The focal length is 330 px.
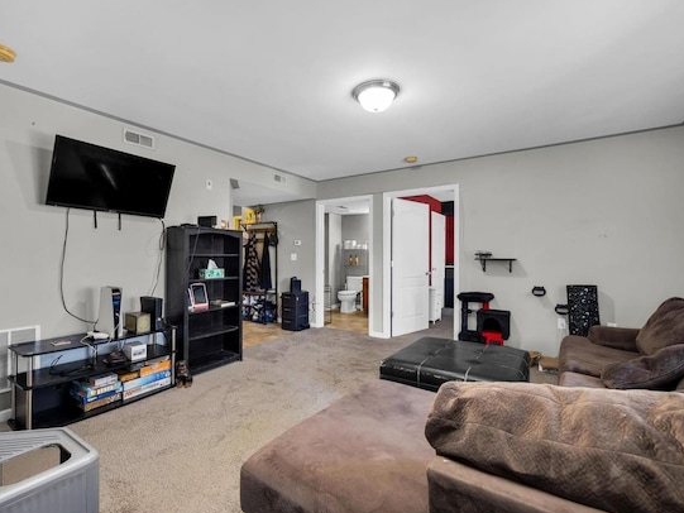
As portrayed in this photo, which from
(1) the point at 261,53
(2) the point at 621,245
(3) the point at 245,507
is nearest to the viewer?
(3) the point at 245,507

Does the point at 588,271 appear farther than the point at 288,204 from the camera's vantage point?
No

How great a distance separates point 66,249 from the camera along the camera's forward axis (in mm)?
2666

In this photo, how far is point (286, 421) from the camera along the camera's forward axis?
2460mm

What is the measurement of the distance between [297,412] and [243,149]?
298 centimetres

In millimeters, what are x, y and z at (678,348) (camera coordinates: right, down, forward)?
(1645, 451, 1754)

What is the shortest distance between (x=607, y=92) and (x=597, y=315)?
2.20 meters

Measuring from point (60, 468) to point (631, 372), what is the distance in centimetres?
243

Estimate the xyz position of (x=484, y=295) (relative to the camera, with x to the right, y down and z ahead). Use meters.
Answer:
(1.74, 0.48, 4.25)

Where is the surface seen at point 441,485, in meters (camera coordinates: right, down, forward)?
(0.24, 0.55, 0.83)

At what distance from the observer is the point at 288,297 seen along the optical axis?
5.53 metres

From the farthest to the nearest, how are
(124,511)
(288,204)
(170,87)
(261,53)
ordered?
1. (288,204)
2. (170,87)
3. (261,53)
4. (124,511)

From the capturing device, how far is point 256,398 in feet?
9.33

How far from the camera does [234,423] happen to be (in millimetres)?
2417

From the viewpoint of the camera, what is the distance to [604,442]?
0.75m

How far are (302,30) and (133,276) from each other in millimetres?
2652

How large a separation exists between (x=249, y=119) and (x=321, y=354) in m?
2.81

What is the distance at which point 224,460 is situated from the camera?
1984 mm

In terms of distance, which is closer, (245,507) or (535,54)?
(245,507)

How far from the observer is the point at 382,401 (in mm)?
1711

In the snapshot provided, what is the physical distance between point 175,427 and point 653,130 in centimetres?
515

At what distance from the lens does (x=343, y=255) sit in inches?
319

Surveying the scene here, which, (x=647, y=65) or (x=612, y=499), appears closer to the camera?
(x=612, y=499)
